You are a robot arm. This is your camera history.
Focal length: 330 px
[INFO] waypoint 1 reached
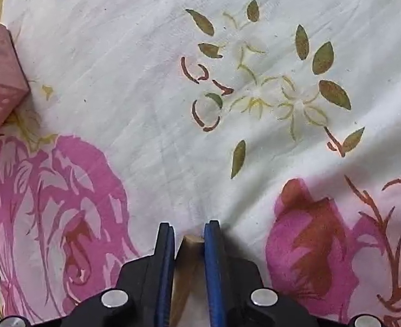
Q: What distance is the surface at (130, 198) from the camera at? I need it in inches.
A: 5.7 inches, roughly.
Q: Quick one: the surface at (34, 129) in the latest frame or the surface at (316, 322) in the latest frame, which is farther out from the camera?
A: The surface at (34, 129) in the latest frame, by depth.
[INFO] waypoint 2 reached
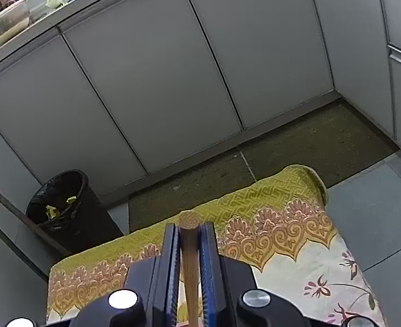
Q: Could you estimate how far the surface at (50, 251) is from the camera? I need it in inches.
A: I'd estimate 42.5 inches.
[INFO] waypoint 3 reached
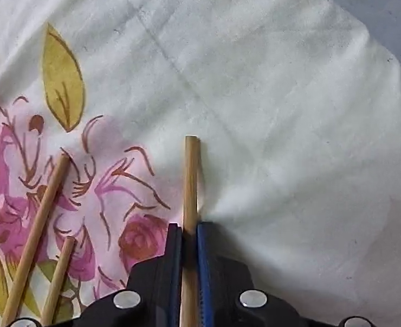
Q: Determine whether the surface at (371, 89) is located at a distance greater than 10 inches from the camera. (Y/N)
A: N
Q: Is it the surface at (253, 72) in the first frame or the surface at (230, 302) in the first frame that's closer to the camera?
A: Closer: the surface at (230, 302) in the first frame
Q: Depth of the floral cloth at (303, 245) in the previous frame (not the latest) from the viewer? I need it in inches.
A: It's about 21.5 inches away.
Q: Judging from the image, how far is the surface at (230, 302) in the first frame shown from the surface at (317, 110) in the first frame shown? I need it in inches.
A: About 2.8 inches, straight-line.
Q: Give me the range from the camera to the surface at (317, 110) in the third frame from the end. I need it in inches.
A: Its depth is about 4.4 inches.
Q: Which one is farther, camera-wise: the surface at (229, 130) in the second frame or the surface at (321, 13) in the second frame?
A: Looks like the surface at (229, 130) in the second frame.
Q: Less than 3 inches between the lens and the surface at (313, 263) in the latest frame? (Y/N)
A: N
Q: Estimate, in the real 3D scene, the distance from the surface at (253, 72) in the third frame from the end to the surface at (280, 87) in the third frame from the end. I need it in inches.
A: Just about 0.5 inches.
